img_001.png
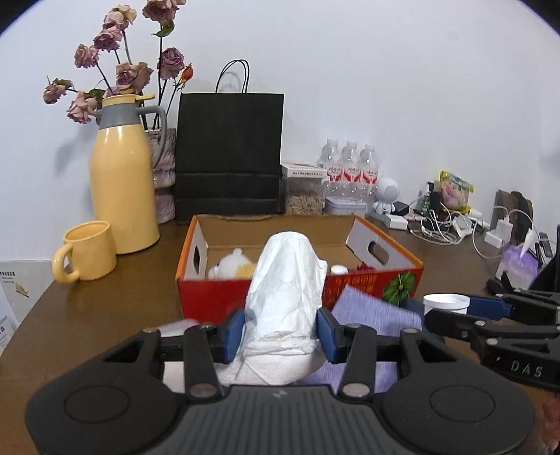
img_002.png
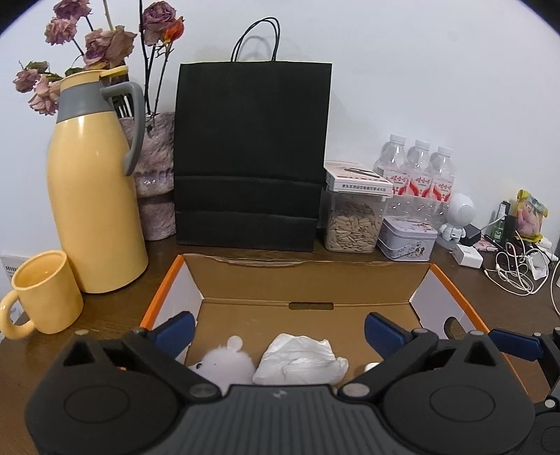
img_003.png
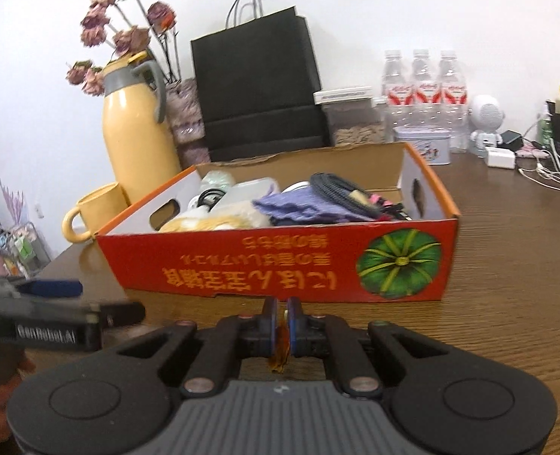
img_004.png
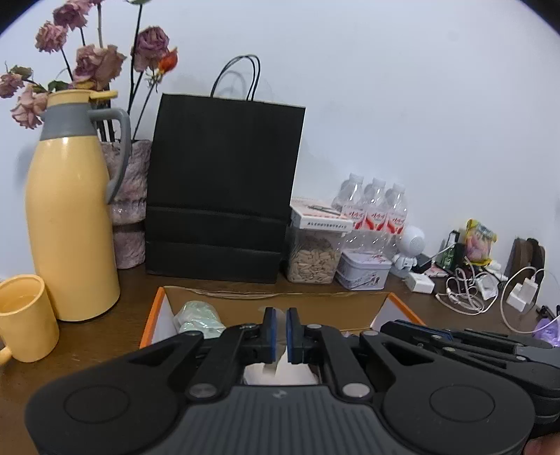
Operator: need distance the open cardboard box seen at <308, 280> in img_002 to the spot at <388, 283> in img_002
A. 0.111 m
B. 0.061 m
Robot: A
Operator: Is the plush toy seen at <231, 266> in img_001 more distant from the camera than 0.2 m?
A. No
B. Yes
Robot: B
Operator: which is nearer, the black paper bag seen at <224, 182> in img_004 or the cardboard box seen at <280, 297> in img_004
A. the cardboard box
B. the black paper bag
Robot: A
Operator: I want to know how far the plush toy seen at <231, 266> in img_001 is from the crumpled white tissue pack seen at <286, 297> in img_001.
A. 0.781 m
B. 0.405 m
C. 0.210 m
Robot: C
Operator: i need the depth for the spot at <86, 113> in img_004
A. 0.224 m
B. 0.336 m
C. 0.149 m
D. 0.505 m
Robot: A
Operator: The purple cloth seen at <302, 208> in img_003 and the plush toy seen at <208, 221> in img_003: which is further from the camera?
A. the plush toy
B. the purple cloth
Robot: A
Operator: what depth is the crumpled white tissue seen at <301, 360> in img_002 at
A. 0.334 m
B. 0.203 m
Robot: B
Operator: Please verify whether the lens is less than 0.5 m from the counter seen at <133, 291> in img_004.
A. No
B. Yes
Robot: B
